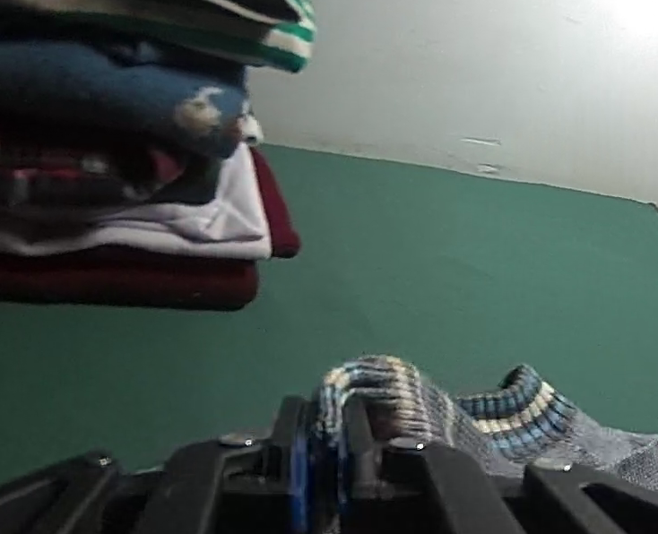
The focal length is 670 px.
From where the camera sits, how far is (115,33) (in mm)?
317

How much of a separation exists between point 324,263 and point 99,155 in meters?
0.19

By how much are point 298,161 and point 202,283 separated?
22.2cm

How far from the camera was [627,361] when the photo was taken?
1.600 feet

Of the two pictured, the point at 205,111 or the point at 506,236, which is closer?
the point at 205,111

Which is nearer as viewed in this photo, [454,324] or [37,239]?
[37,239]

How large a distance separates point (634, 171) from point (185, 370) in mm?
585

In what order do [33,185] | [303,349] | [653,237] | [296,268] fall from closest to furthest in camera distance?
[33,185] < [303,349] < [296,268] < [653,237]

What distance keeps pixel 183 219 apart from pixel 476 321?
22.5 cm

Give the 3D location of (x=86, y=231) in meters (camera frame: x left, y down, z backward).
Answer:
(0.134, -0.019, -0.354)

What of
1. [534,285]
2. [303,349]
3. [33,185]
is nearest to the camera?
[33,185]

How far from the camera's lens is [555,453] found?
0.38 metres

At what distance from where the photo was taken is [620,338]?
0.51 meters

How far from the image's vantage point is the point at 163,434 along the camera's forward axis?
0.33m

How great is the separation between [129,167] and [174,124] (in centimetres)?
3.4

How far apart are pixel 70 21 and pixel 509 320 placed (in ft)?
1.19

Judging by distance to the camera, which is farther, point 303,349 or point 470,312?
point 470,312

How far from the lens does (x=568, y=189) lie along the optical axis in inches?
28.02

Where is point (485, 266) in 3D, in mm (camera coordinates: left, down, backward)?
(-127, 0, -534)

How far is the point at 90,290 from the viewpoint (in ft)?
1.21

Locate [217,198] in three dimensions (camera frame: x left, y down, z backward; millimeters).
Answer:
(65, -40, -387)

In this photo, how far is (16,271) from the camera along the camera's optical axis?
350 mm

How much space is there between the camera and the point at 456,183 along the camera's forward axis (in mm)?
635
